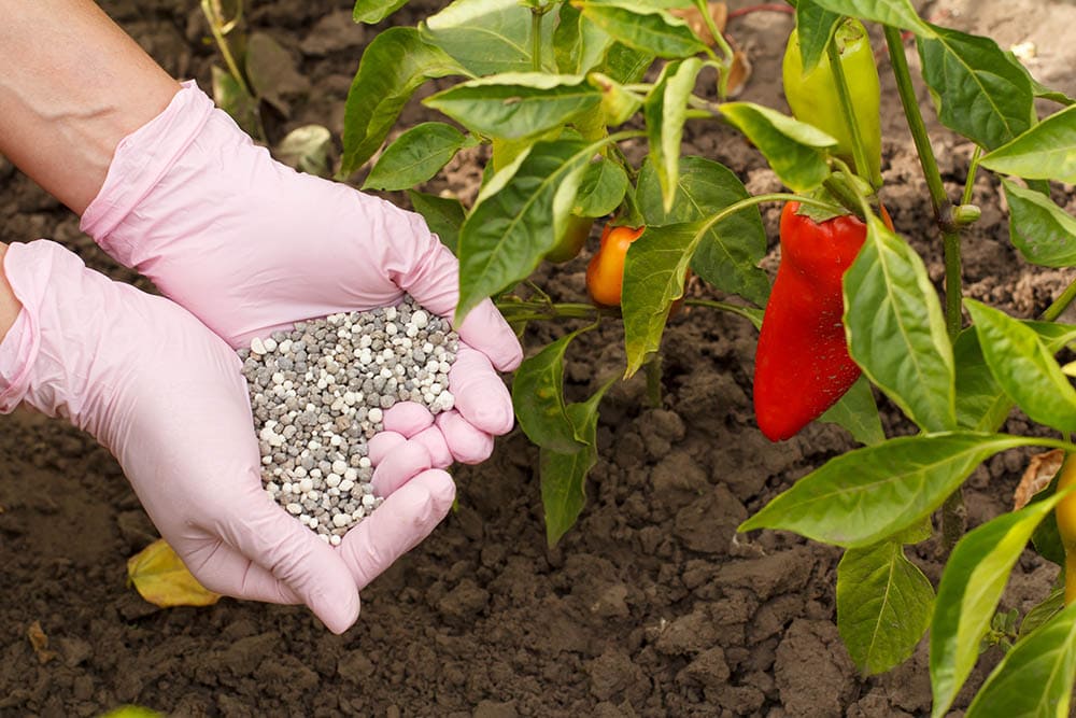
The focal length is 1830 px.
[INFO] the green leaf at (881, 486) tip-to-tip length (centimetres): 10
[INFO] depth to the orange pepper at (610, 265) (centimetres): 77
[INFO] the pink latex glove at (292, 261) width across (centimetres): 8
